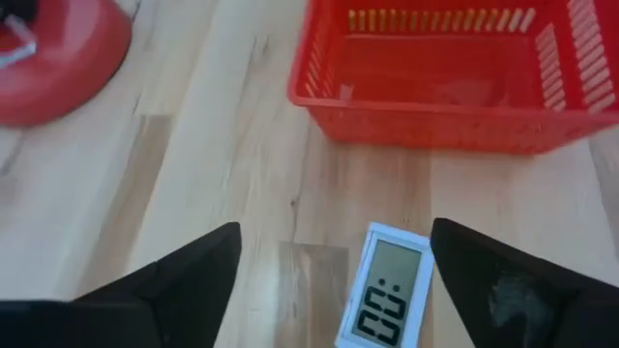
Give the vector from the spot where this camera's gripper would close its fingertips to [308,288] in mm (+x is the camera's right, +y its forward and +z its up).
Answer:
(-12, 59, -41)

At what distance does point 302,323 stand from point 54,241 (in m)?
0.171

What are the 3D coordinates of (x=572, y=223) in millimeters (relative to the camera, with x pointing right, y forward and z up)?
(138, 163, -25)

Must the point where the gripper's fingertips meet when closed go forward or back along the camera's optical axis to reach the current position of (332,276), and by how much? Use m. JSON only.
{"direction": "forward", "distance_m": 0.060}

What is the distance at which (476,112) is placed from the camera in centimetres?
13.4

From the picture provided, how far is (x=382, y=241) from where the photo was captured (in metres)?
0.160

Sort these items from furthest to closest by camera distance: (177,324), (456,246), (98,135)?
(98,135), (456,246), (177,324)

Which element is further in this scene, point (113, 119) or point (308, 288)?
point (113, 119)

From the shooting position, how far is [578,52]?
0.163 m

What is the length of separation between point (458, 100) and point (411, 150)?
0.159 feet

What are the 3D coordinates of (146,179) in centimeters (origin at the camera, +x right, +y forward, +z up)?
(-11.2, 21.2, -0.2)

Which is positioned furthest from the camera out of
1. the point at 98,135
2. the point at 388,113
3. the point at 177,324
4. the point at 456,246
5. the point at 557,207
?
the point at 98,135

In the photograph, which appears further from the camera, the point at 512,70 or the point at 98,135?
the point at 98,135

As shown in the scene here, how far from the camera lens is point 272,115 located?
0.219 metres

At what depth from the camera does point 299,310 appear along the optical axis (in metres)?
0.165

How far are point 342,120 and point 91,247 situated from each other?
17.6cm

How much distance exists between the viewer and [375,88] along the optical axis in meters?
0.214

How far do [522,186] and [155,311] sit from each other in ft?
0.624

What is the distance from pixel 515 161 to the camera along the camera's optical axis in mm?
181

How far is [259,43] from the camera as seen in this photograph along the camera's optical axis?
24.9 centimetres

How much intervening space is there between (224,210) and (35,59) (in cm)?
19.9

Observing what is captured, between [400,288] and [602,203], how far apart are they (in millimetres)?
120

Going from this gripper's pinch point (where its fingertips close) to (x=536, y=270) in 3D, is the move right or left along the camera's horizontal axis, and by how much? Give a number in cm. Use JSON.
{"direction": "right", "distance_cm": 3.9}

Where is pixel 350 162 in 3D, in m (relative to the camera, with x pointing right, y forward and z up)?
(0.024, 0.196, 0.009)

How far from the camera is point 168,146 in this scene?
0.220 metres

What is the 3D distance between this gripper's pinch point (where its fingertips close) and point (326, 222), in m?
0.073

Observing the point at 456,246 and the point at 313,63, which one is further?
the point at 313,63
